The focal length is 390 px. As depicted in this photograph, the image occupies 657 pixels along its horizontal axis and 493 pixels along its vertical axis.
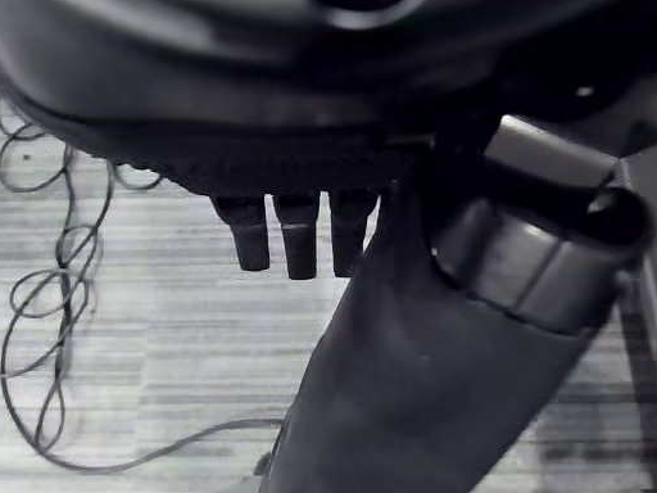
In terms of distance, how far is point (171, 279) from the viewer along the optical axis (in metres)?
0.653

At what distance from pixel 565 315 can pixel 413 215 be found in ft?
0.144

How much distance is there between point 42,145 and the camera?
29.09 inches

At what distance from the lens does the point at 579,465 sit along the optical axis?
0.549 m

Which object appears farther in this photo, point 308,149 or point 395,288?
point 395,288

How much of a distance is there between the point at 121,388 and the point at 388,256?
0.632 m

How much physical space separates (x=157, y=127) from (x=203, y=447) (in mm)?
622

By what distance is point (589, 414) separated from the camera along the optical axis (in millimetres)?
567

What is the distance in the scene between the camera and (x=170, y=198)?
2.301 ft

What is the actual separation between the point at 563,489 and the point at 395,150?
69.0 cm

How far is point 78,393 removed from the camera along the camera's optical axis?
0.596m

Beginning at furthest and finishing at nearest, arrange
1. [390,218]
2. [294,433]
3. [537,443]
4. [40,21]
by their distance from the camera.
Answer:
[537,443] → [294,433] → [390,218] → [40,21]

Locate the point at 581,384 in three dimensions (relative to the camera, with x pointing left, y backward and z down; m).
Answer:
(-0.390, -0.582, 0.212)

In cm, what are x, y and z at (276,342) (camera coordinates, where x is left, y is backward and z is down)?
(8.3, -61.7, 15.5)

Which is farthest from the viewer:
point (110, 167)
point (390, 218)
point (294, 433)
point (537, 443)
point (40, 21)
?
point (110, 167)

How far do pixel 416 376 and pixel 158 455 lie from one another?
23.50 inches

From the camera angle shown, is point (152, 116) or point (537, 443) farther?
point (537, 443)

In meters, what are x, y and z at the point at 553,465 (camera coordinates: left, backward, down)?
(-0.333, -0.551, 0.323)

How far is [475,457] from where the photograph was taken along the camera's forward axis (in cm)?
13.0

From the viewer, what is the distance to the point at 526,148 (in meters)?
0.062

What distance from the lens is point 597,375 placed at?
584mm

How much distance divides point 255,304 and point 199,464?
0.825 ft

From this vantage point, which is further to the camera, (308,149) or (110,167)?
(110,167)
